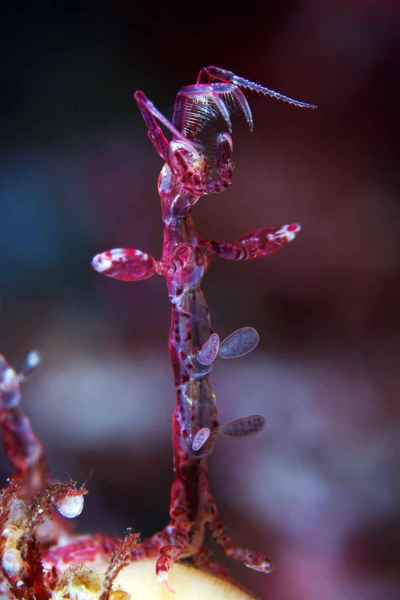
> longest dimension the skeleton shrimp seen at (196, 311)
19mm
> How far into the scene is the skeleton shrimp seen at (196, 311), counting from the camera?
19mm
